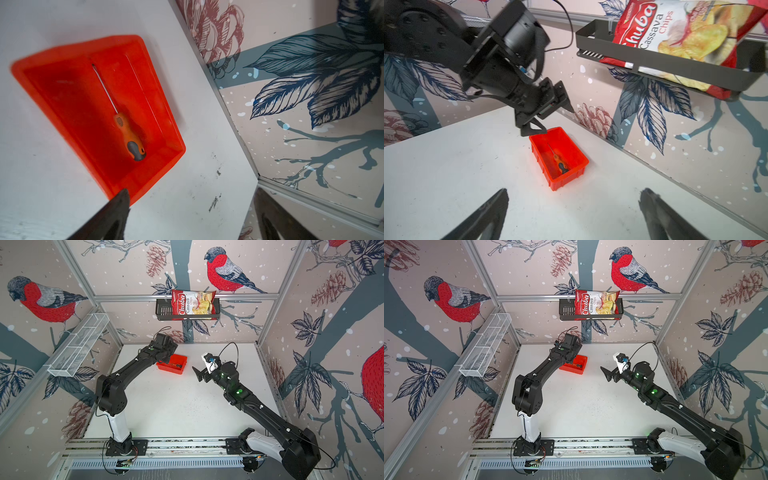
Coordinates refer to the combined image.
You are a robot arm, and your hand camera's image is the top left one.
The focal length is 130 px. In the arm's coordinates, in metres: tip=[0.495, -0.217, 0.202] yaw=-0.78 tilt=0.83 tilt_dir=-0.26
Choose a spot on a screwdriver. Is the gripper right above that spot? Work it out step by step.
Screwdriver: at (126, 129)
Going straight down, the gripper lands at: (114, 142)
Gap right in the picture: about 0.017 m
Gap up in the picture: about 0.021 m
Picture right, in the arm's axes = (cos(yaw), sin(yaw)) = (cos(-0.78), sin(-0.78)) = (0.711, -0.703)
Picture up, in the arm's axes = (-sin(yaw), cos(yaw)) = (0.703, 0.711)
Move = gap right * picture right + gap up * picture up = 0.017 * (0.711, -0.703) + 0.021 * (0.703, 0.711) = (0.027, 0.003) m
Goal = tip + move = (0.495, -0.217) + (0.027, 0.003) = (0.522, -0.214) m
Length of the move = sqrt(0.027^2 + 0.003^2) = 0.027 m
Lined up (within 0.02 m)? 0.027 >= 0.02, so no
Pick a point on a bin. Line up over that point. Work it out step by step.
Bin: at (68, 48)
Going straight down, the gripper lands at: (114, 142)
Gap right in the picture: about -0.052 m
Gap up in the picture: about 0.113 m
Picture right, in the arm's axes = (cos(yaw), sin(yaw)) = (cos(-0.78), sin(-0.78)) = (0.711, -0.703)
Picture up, in the arm's axes = (-sin(yaw), cos(yaw)) = (0.703, 0.711)
Move = gap right * picture right + gap up * picture up = -0.052 * (0.711, -0.703) + 0.113 * (0.703, 0.711) = (0.042, 0.117) m
Goal = tip + move = (0.495, -0.217) + (0.042, 0.117) = (0.537, -0.100) m
Length of the move = sqrt(0.042^2 + 0.117^2) = 0.124 m
Lined up before the move (within 0.02 m)? 0.124 >= 0.02, so no
